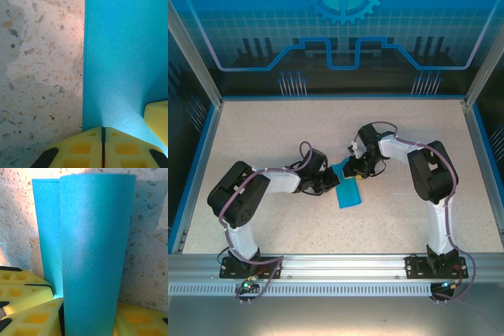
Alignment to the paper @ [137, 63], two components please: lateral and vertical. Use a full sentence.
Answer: For a straight-on approach to the paper @ [137, 63], shift the end effector 2.1 cm right and 4.5 cm up.
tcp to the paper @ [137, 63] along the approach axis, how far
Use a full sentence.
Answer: Along the tool axis, the paper @ [137, 63] sits beyond the tool tip by 1.8 cm.
